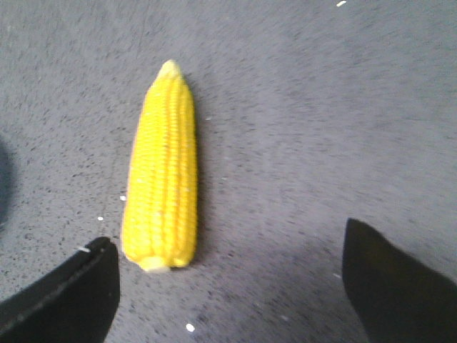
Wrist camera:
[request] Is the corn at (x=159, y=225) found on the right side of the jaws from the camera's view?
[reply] No.
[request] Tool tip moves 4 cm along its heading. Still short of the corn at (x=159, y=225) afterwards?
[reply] Yes.
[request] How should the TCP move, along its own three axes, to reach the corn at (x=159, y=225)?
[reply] Left 4.6 cm / down 4.4 cm / forward 9.7 cm.
